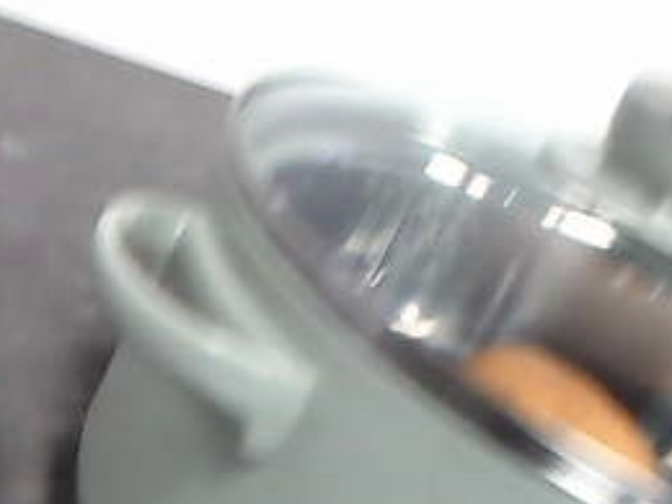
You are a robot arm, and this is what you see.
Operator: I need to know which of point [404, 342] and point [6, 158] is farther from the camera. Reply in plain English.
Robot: The farther one is point [6, 158].
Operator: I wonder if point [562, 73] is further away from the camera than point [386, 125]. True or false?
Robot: true
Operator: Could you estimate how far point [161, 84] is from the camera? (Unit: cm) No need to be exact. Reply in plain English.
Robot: Roughly 79 cm from the viewpoint.
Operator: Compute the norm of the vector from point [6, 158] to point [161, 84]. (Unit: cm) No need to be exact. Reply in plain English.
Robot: ~22 cm
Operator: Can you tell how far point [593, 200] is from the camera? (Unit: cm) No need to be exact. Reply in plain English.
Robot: Roughly 31 cm.
